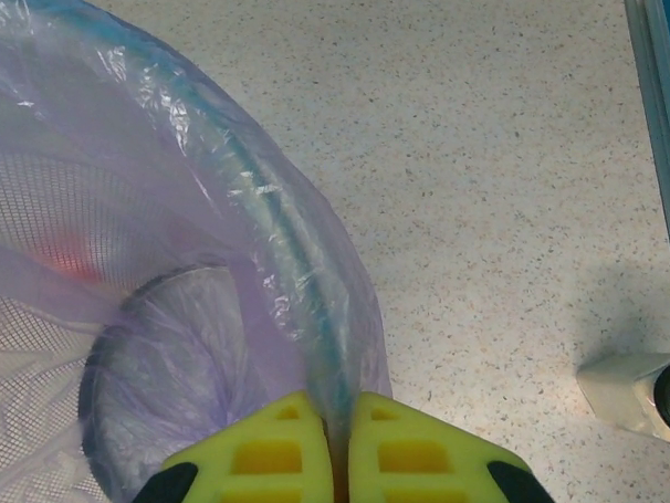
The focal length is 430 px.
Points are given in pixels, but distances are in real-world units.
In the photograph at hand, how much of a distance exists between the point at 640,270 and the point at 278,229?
36.9 cm

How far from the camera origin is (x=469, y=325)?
351 millimetres

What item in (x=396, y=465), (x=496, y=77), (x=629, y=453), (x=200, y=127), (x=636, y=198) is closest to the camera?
(x=396, y=465)

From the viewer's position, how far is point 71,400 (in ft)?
0.783

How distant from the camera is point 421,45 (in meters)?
0.416

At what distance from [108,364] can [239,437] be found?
22.8 centimetres

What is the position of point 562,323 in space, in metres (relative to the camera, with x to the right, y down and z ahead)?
(0.182, 0.058, 0.345)

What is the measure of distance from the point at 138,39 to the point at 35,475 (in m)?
0.225

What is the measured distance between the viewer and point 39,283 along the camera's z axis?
0.700 ft

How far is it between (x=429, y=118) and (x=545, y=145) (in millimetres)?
105

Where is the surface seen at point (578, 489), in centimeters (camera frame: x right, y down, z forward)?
(18.0, 17.6, 31.6)

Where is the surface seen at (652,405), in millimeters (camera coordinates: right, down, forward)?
(184, 89, 247)

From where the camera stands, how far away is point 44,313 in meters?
0.222

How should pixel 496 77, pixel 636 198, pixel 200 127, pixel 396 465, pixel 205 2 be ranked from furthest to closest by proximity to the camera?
pixel 205 2 > pixel 496 77 > pixel 636 198 > pixel 200 127 > pixel 396 465

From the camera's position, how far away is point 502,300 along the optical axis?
0.354m

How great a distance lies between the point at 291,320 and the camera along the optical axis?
8.6 centimetres

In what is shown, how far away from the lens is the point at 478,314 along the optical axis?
0.353 metres

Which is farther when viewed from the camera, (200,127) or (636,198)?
(636,198)

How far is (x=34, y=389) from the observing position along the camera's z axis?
21.9cm

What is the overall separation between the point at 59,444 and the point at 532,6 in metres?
0.515

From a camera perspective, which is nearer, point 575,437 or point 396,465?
point 396,465

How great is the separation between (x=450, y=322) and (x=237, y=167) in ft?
0.971

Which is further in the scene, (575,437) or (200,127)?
(575,437)
